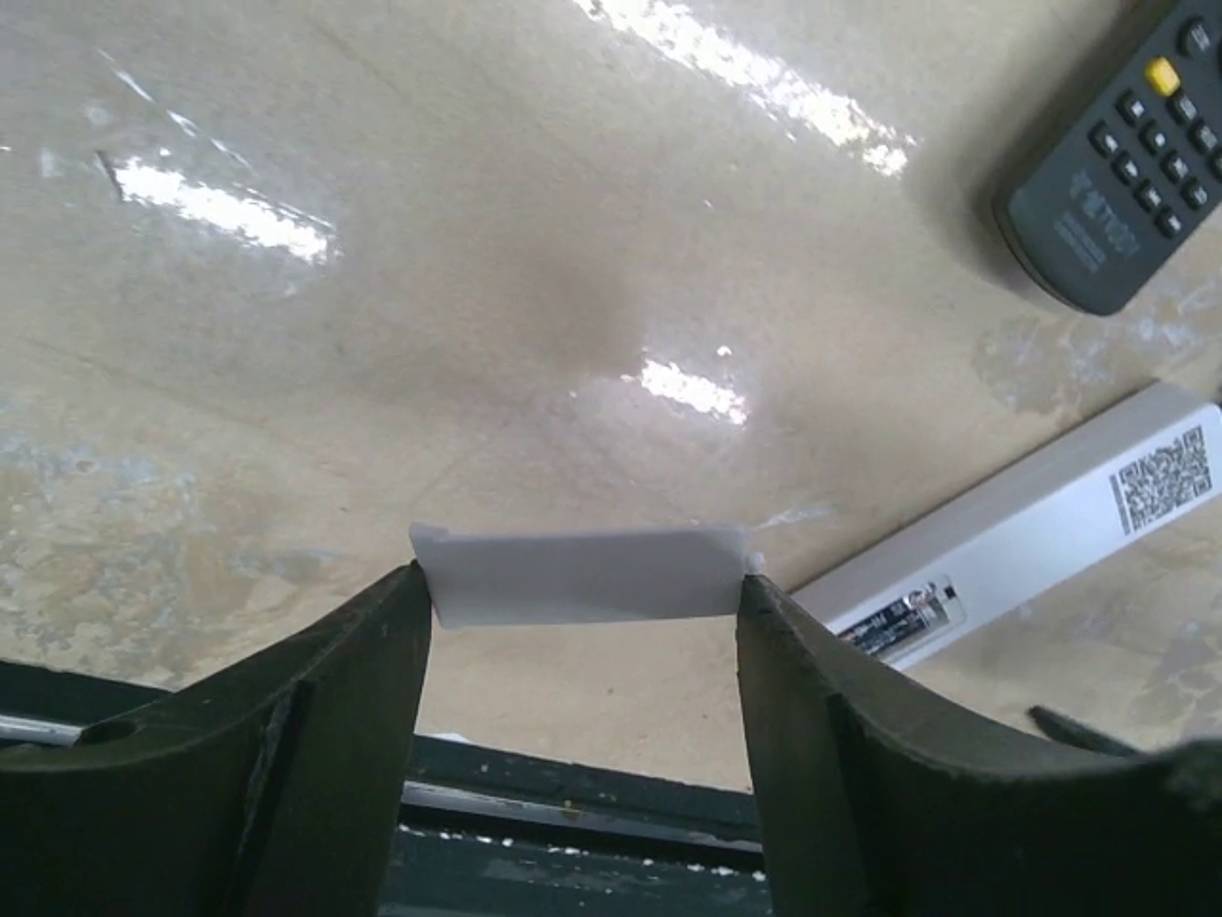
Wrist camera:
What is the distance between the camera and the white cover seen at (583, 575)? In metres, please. approx. 0.140 metres
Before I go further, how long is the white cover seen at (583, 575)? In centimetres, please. approx. 5.9 centimetres
